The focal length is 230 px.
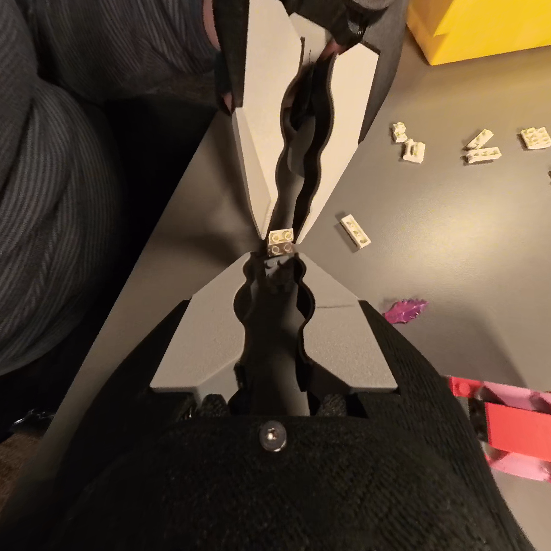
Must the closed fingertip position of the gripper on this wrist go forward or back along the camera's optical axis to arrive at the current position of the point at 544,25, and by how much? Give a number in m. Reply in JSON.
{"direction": "forward", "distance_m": 0.034}

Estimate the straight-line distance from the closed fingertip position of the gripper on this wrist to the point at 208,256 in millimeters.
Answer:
45

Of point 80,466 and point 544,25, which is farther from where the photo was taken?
point 544,25

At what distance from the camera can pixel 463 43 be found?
187 millimetres

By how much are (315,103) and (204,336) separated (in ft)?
0.429

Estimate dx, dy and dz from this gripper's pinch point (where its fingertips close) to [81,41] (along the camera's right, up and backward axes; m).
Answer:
(-0.167, 0.188, -0.046)

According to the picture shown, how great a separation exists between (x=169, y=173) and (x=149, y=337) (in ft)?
0.804

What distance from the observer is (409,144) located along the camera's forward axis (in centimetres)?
17.6

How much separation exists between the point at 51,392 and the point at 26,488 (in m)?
0.168

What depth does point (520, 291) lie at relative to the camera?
148mm

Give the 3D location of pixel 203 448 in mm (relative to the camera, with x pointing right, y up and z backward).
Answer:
(-15, -36, -48)

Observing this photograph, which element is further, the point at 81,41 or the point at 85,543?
the point at 81,41

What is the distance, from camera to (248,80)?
10.1cm

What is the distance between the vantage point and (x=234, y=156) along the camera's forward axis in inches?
7.07

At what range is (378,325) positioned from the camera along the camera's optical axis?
0.271 ft

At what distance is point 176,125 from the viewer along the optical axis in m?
0.268

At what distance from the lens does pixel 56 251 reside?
0.185 m

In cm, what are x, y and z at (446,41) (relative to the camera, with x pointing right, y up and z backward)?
(13.5, 18.5, -18.3)

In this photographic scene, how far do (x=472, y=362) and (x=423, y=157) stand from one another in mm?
148

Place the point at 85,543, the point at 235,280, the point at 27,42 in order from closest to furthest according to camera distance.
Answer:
the point at 85,543 → the point at 235,280 → the point at 27,42

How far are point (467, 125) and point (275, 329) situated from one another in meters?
0.223

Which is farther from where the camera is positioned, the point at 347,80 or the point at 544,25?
the point at 544,25

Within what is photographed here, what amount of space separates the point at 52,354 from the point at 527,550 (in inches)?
12.87

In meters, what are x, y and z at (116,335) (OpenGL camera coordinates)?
(-0.098, -0.037, -0.142)

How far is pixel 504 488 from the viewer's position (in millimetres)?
119

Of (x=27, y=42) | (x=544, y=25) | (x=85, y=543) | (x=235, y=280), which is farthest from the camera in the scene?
(x=544, y=25)

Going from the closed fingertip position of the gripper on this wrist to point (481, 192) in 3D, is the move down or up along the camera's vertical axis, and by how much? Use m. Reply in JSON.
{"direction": "up", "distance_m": 0.047}
